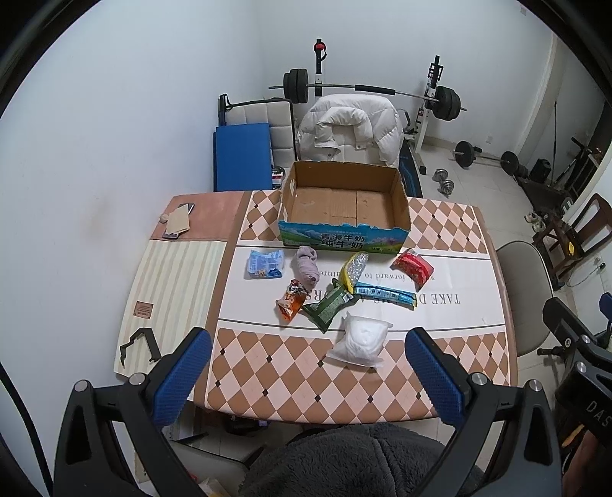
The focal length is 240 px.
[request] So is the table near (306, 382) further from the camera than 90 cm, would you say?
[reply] No.
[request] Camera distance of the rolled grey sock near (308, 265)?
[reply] Approx. 60.1 cm.
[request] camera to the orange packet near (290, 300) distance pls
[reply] Approx. 56.0 cm.
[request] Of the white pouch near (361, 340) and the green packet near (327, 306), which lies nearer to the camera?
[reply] The white pouch.
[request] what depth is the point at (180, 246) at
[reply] Approx. 69.1 cm.
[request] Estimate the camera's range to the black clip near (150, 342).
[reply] Approx. 50.9 cm.
